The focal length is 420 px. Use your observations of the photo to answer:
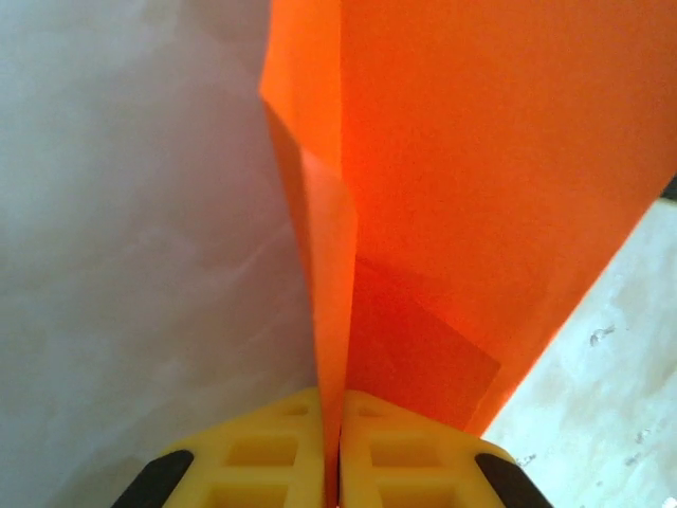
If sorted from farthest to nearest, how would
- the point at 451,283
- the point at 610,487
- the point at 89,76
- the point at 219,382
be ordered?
the point at 610,487 → the point at 451,283 → the point at 219,382 → the point at 89,76

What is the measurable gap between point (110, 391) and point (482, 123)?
10.1 cm

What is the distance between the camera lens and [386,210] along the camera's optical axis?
9.7cm

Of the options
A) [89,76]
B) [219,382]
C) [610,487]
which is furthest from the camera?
[610,487]

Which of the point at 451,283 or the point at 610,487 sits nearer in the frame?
the point at 451,283

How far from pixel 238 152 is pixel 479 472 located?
0.066 metres

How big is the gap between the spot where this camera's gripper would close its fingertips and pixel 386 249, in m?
0.039

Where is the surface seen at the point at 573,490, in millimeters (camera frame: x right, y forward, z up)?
(96, 162, -92)

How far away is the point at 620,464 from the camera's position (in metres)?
0.177

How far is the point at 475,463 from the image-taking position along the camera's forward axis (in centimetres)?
6.1

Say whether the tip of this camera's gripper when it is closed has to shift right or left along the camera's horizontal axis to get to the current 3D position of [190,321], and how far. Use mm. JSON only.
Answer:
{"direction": "left", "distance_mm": 28}

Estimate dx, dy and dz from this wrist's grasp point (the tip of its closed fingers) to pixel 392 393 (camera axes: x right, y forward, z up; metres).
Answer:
(0.014, 0.008, 0.001)

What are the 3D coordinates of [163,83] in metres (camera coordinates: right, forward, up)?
(-0.029, 0.070, 0.030)

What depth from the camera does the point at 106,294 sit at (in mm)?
72

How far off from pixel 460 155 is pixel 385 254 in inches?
1.22

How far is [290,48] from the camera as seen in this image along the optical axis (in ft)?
0.260

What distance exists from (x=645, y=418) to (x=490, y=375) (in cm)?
11.3

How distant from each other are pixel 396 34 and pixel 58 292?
0.271 ft

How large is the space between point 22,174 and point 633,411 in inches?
8.65

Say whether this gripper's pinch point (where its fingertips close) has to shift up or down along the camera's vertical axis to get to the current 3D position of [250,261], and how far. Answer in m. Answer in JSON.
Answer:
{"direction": "up", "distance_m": 0.033}

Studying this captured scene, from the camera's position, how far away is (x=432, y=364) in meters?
0.107

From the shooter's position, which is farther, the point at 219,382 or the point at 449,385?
the point at 449,385

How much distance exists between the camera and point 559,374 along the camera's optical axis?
14.2 cm

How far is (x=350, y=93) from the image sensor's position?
0.293ft

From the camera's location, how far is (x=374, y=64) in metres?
0.089

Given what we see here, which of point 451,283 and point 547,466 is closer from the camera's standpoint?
point 451,283

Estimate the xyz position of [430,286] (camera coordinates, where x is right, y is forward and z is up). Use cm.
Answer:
(2.5, 10.5, -0.7)
